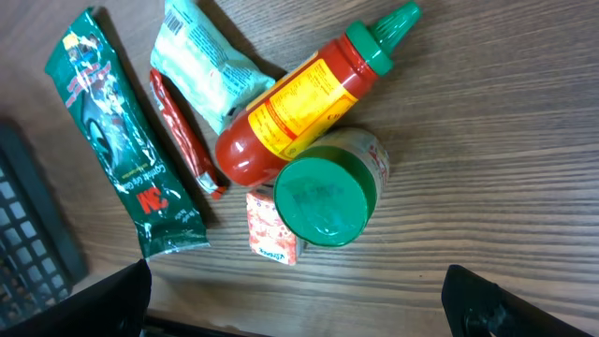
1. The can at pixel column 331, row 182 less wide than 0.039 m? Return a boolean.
False
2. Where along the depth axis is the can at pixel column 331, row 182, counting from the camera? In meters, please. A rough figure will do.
Approximately 0.19 m
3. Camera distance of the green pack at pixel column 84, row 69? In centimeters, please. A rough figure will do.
Approximately 35 cm
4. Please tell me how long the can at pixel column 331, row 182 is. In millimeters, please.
Approximately 93 mm
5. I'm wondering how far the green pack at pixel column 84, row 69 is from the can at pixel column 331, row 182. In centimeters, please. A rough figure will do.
Approximately 34 cm
